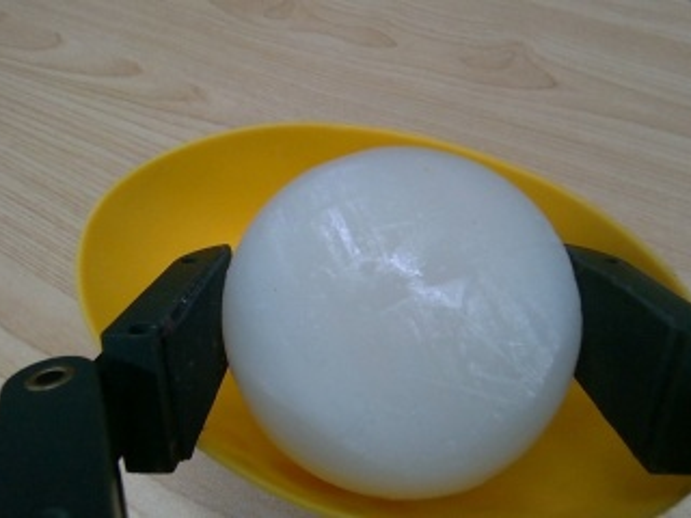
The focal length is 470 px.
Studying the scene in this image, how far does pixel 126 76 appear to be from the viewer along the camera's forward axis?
20.6 cm

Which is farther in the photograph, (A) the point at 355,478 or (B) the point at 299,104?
(B) the point at 299,104

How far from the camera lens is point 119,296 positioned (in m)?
0.100

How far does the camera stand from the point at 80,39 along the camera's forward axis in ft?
0.725

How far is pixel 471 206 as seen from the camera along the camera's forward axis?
3.00 inches

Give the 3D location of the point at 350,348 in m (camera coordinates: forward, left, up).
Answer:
(0.070, -0.001, -0.013)

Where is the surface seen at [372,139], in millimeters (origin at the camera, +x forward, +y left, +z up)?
(93, -5, 24)

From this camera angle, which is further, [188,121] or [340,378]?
[188,121]

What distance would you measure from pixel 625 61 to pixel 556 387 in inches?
6.60

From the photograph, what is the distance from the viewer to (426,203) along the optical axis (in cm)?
7.6

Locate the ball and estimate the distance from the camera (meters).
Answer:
[400, 324], 0.070 meters

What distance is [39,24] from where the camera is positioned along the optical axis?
0.752ft

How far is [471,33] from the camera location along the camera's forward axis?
0.197 m

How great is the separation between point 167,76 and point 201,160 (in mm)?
114

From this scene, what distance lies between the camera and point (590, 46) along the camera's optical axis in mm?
187

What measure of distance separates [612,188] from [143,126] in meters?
0.179

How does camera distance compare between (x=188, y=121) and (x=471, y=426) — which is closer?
(x=471, y=426)

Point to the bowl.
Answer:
[143, 227]

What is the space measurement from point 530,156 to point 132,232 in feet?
0.434
